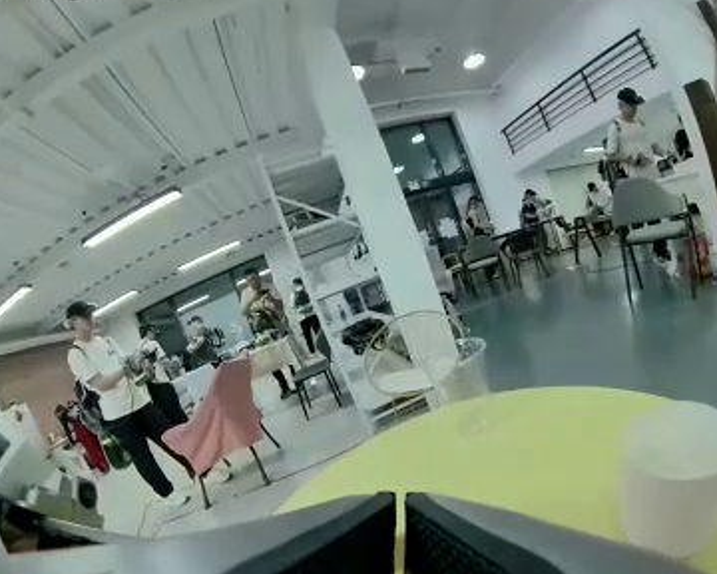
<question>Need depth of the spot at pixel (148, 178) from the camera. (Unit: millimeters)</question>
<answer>The spot at pixel (148, 178) sits about 2845 mm away.</answer>
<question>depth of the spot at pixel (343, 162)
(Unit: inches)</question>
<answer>It's 67.8 in away.</answer>
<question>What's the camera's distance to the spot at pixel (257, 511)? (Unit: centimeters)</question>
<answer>147.9 cm from the camera.</answer>
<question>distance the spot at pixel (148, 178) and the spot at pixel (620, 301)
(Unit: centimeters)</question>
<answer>It comes to 434.4 cm.</answer>
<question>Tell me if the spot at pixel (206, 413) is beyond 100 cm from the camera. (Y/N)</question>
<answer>Y</answer>
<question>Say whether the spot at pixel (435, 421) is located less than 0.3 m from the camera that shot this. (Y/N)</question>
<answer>N</answer>
